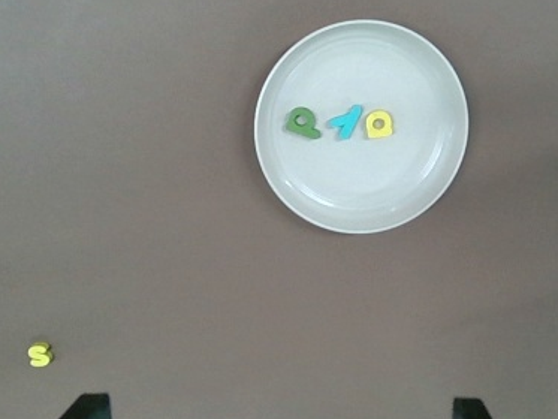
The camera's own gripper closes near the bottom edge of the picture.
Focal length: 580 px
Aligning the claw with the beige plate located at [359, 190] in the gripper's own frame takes 0.048m to the right and 0.022m up.
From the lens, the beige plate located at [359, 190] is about 0.568m away.
